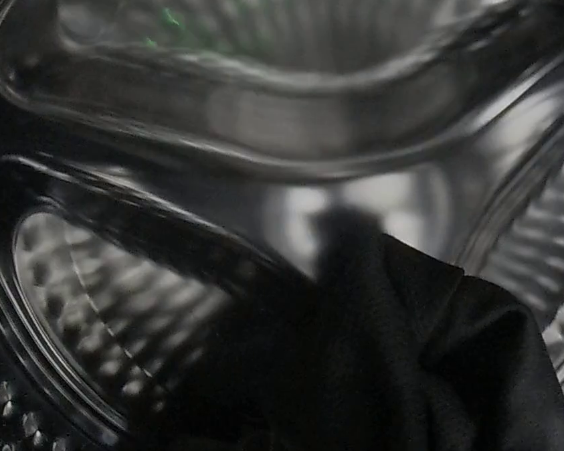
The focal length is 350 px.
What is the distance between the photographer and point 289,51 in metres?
0.162

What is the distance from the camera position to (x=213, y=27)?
16.7 cm

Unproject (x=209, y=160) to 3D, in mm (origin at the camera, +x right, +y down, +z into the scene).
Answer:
(-35, -31, 172)

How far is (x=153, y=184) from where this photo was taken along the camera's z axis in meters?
0.182

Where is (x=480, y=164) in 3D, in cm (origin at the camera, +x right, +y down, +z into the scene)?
(9.7, -3.5, 15.8)

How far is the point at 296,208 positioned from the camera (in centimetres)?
16.8

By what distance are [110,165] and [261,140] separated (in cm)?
8.2

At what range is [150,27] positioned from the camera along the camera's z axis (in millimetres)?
172

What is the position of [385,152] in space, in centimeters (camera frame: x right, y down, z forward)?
(4.5, -3.5, 15.7)

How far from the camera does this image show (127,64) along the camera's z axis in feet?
0.574

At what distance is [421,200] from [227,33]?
0.124m

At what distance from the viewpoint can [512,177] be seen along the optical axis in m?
0.160

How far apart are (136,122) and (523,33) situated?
8.14 inches

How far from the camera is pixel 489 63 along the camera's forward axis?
0.505ft

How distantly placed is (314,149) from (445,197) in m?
0.067

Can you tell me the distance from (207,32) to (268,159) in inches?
2.79

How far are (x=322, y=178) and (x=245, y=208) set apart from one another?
0.128ft

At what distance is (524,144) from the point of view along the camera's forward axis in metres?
0.158
